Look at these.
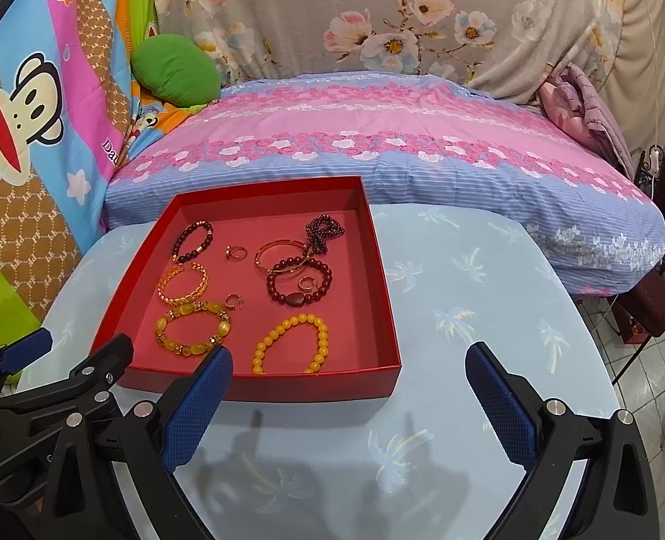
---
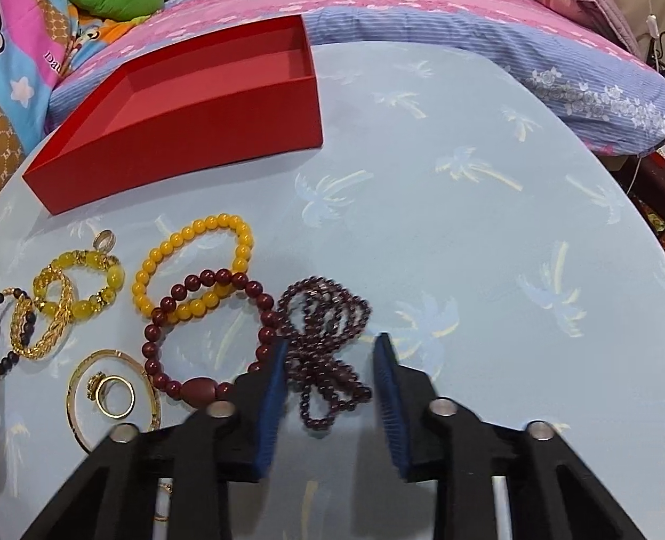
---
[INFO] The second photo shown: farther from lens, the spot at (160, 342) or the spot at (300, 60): the spot at (300, 60)
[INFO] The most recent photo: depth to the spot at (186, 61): 33 cm
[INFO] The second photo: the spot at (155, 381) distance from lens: 12 cm
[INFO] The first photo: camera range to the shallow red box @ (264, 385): 17 cm
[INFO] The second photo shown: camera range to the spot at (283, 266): 16 cm
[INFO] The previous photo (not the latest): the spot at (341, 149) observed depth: 43 cm
